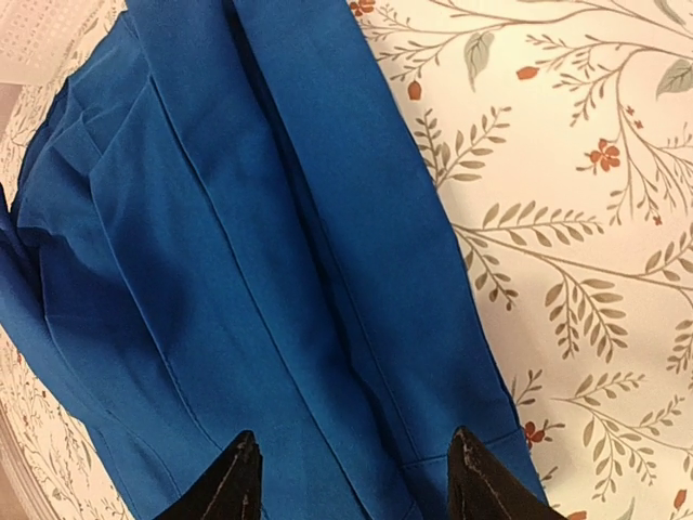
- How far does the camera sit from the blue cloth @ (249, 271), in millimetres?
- about 142mm
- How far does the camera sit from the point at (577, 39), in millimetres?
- about 122mm
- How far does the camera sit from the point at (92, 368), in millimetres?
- about 145mm
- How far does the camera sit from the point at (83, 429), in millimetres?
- about 225mm
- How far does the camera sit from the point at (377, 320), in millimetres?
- about 135mm
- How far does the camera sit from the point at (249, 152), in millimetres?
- about 150mm
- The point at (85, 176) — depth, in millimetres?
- about 176mm
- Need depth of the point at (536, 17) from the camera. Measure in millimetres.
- about 129mm
